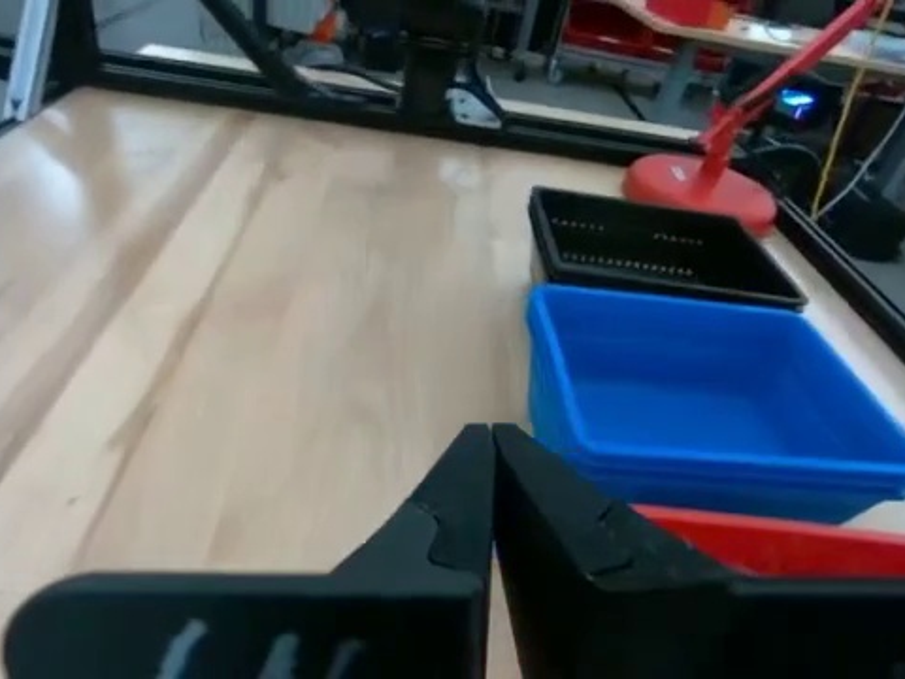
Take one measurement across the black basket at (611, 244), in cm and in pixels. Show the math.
Real size ≈ 16.0 cm
Opposite edges: (535, 233), (781, 270)
Size in the image = sqrt((781 - 535)^2 + (270 - 233)^2) = 249 px
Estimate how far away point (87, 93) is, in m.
0.60
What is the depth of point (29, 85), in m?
0.54
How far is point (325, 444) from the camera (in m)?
0.30
